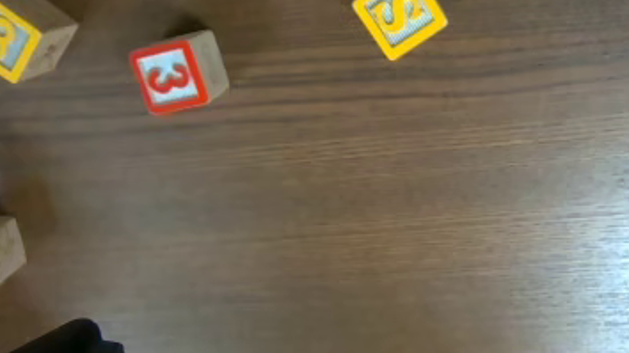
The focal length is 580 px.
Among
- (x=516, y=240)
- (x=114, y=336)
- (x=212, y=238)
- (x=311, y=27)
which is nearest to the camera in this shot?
(x=311, y=27)

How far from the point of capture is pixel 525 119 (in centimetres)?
27.8

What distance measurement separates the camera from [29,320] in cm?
38.2

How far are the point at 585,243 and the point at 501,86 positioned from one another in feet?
0.334

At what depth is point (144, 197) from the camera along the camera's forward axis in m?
0.333

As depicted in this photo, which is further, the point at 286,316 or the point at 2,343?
the point at 2,343

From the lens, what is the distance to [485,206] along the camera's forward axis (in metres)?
0.300

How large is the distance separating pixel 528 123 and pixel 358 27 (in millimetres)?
97

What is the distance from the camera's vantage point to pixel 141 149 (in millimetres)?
321

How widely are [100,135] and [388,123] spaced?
0.153 m

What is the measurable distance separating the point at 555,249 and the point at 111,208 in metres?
0.247

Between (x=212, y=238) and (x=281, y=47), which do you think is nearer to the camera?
(x=281, y=47)

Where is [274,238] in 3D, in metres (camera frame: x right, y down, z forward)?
(-0.021, 0.034, 0.329)

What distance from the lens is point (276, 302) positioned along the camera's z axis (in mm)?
347

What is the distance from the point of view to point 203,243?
1.112ft

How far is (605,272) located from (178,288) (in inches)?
9.62

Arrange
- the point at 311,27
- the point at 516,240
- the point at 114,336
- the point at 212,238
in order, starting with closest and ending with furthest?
the point at 311,27, the point at 516,240, the point at 212,238, the point at 114,336

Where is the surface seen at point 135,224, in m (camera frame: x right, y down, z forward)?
(-0.099, 0.026, 0.341)

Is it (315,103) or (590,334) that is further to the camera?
(590,334)

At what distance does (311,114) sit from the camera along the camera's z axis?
29.6 cm

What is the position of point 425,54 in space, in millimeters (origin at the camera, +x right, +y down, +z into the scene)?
(54, -60, 273)

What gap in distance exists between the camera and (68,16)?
0.297 m

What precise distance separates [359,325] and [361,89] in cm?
14.4
